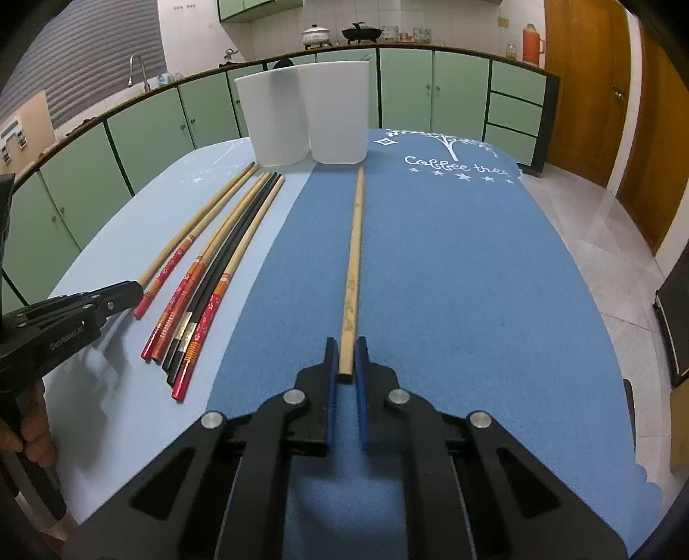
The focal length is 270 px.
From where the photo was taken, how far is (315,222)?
20.4 centimetres

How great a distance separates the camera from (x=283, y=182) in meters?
0.262

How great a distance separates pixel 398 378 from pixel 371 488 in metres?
0.053

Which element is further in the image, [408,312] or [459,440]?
[408,312]

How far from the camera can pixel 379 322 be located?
138mm

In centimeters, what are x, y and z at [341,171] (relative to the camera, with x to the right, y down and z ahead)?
(-0.5, -11.9, 26.9)

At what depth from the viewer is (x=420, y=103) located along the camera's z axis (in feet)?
4.614

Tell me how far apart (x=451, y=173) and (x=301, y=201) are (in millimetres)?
165

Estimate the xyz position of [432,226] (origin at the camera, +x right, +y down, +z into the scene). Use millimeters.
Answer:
(67, -42, 192)

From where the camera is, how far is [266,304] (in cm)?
15.1

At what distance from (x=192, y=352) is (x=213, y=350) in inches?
0.50

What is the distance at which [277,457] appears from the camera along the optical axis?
0.052 metres

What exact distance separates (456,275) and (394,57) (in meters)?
1.807

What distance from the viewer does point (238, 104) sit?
148.7 cm

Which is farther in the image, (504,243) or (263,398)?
(504,243)

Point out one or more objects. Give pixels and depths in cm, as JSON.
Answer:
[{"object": "lone plain chopstick", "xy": [354, 259], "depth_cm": 16.5}, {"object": "table", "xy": [474, 280], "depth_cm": 15.4}]

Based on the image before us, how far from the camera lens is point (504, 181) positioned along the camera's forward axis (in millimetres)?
246

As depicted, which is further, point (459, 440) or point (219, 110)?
point (219, 110)
